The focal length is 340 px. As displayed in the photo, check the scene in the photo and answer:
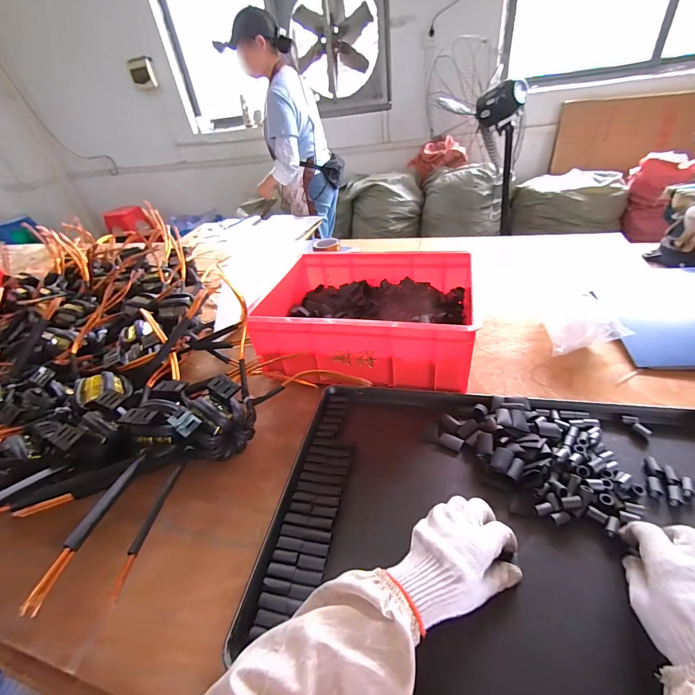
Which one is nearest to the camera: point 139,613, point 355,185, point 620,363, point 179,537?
point 139,613

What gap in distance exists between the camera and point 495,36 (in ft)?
6.558

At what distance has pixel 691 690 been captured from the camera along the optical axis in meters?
0.244

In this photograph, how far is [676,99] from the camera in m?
1.870

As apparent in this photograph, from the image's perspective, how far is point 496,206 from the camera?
6.748ft

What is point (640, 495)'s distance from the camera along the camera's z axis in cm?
41.2

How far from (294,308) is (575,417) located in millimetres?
550

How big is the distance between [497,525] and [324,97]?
2836mm

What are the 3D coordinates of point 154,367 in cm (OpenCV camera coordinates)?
(-35.7, 3.8, 63.3)

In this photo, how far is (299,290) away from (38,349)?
0.555 metres

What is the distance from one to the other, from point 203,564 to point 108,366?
0.396m

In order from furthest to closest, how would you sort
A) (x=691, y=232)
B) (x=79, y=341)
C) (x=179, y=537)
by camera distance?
1. (x=691, y=232)
2. (x=79, y=341)
3. (x=179, y=537)

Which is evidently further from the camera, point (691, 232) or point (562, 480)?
point (691, 232)

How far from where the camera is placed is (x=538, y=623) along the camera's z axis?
0.339 meters

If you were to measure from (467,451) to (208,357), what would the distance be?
0.572 metres

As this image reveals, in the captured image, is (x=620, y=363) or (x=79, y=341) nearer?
(x=620, y=363)

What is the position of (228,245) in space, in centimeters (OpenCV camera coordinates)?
(-51.9, -44.3, 148.5)

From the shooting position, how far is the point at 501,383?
24.01 inches

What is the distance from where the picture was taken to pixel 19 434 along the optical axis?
20.70 inches

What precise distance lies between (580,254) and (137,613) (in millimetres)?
1217

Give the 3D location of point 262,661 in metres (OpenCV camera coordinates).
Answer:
(-0.072, 0.266, 0.290)

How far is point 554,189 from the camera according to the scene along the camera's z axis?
6.731 feet

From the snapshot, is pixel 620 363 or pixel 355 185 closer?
pixel 620 363
